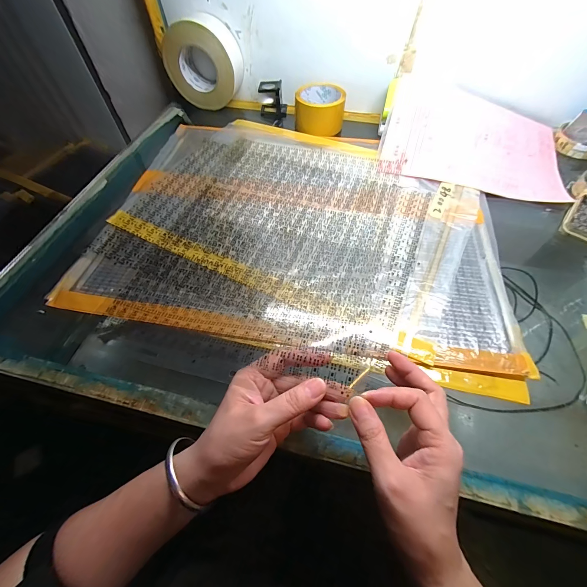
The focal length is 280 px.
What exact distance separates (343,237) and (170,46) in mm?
512

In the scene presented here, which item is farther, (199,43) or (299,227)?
(199,43)

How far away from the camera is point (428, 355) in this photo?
0.294m

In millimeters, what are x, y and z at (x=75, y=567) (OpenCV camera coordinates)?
(-161, 202, 206)

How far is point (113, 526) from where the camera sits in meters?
0.214

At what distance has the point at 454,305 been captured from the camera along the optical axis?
33.1 centimetres

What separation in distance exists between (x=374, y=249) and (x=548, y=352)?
0.385m

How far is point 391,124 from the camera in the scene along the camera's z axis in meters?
0.497

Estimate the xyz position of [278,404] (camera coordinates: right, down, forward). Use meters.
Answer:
(-0.012, 0.085, 0.216)

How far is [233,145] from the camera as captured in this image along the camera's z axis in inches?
20.49

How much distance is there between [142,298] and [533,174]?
2.086 ft

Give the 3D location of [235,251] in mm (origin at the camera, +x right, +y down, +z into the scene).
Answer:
(-79, -57, 379)

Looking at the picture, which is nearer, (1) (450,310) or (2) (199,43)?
(1) (450,310)

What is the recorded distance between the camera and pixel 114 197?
50.3 centimetres

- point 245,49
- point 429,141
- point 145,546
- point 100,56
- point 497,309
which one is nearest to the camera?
point 145,546

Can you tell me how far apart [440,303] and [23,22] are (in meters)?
1.114

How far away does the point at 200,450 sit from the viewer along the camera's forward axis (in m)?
0.215

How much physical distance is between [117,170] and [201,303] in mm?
362

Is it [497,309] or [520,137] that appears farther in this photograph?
[520,137]

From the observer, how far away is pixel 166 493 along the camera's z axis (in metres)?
0.215

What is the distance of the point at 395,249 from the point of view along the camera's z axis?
37.6 cm

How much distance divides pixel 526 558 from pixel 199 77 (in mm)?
1542

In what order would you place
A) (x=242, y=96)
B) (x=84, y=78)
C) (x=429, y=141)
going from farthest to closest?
(x=84, y=78)
(x=242, y=96)
(x=429, y=141)
